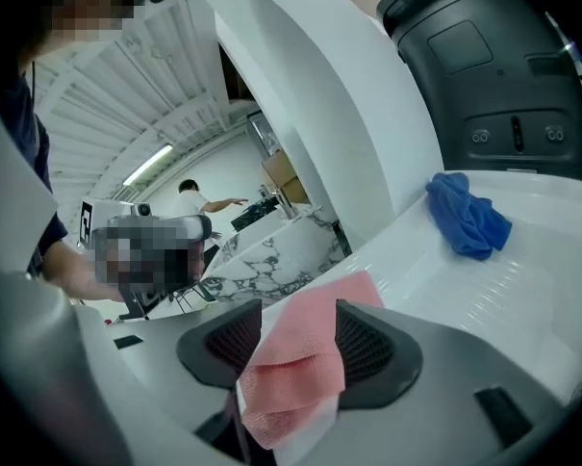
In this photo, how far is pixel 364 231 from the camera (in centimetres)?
32.3

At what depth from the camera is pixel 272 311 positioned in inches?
7.12

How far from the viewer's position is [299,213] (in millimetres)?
578

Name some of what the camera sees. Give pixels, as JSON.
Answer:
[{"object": "blue towel", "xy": [466, 218]}, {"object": "pink towel", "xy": [297, 360]}]

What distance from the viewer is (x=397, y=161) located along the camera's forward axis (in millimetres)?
177

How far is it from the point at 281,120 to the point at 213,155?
2825 mm

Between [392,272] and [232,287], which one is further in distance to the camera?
[232,287]

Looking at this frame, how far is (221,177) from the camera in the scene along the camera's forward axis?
3098mm

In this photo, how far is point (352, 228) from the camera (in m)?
0.368

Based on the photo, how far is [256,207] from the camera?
125.7 cm

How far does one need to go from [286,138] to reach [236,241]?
829 millimetres

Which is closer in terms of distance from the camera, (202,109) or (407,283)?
(407,283)

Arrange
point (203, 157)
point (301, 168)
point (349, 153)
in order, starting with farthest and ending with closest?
point (203, 157) > point (301, 168) > point (349, 153)

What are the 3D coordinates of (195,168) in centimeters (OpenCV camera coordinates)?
(-225.5, -150.4, 294.3)

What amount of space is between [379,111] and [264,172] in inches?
46.76

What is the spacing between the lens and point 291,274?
0.453 metres

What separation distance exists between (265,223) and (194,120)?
2.956 meters

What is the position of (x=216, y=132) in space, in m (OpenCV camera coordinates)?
(-1.741, -2.336, 2.800)
